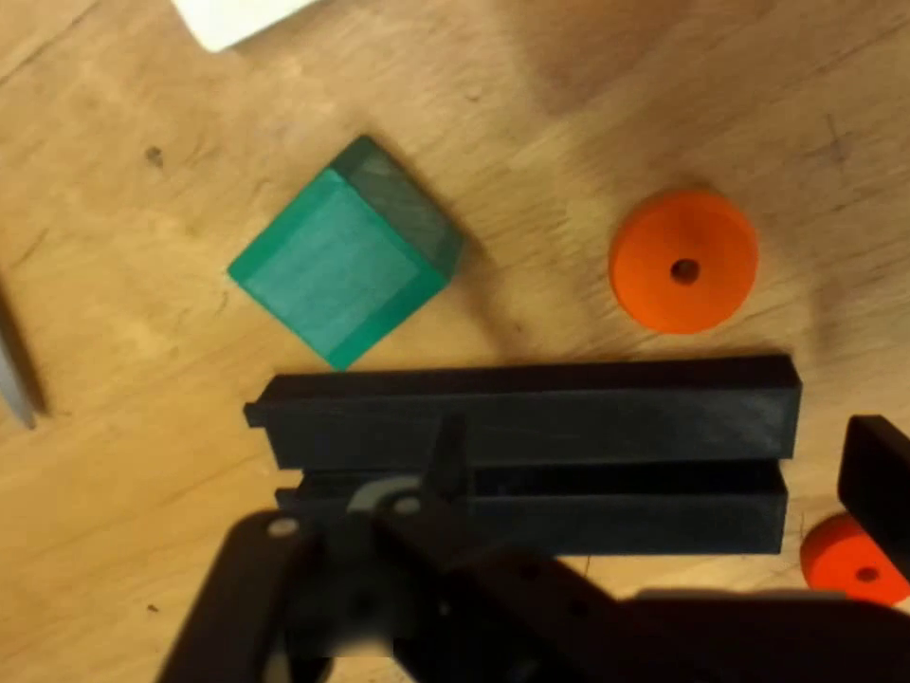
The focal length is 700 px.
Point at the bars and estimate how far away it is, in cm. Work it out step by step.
Position in the image: (631, 422)
Edges: (274, 456), (793, 454)
Size in pixels = √((793 − 274)² + (456 − 454)²) = 519 px
Real size ≈ 14.6 cm
Depth = focal length × real size ÷ size in pixels = 700 × 14.6 ÷ 519 = 19.7 cm
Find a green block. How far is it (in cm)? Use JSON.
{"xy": [347, 256], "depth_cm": 15.4}
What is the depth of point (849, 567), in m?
0.212
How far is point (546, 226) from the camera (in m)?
0.175
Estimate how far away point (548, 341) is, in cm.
19.2
